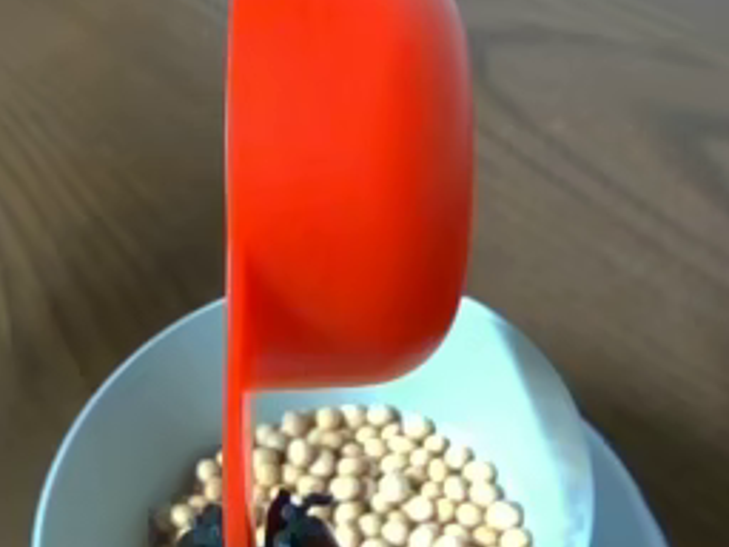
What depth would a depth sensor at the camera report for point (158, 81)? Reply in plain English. Around 48.4cm.
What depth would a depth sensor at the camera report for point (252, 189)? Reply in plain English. Around 9.8cm.
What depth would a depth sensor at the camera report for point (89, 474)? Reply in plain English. Around 21.5cm.
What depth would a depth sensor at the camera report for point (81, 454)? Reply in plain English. Around 21.4cm.
